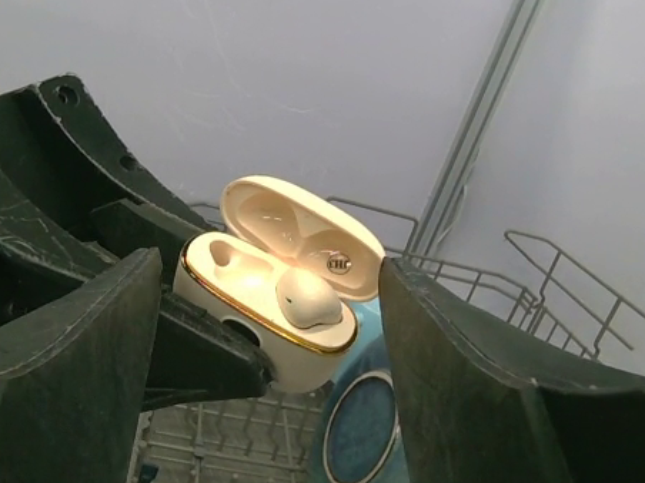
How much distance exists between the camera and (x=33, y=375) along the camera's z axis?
0.241 feet

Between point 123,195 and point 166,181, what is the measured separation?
49.8cm

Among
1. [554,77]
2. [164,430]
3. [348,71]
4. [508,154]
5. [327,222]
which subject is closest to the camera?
[327,222]

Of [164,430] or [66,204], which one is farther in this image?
[164,430]

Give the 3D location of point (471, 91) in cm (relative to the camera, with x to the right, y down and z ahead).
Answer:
(22.1, -22.3, 83.7)

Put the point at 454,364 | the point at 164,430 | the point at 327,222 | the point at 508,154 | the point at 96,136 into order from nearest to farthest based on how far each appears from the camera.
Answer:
the point at 454,364
the point at 327,222
the point at 96,136
the point at 164,430
the point at 508,154

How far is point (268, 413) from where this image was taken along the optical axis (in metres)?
0.603

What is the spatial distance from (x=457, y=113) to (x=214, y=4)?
41.5cm

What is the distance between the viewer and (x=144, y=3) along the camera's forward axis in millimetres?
548

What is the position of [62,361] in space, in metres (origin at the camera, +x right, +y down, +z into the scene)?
(-0.040, 0.018, 0.084)

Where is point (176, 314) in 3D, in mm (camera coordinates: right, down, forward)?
(-40, 20, 151)

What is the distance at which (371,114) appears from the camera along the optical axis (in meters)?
0.765

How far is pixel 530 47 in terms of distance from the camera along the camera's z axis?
816 mm

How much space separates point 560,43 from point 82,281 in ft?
2.608

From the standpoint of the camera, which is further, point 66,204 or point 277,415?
point 277,415

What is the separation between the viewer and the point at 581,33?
0.753m

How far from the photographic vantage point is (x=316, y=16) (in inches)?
25.67

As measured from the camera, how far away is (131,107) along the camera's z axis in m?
0.595

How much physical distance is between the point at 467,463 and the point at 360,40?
67.8cm

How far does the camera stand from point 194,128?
0.646 m

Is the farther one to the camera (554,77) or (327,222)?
(554,77)

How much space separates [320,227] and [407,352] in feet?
0.153

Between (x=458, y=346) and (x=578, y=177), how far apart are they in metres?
0.747
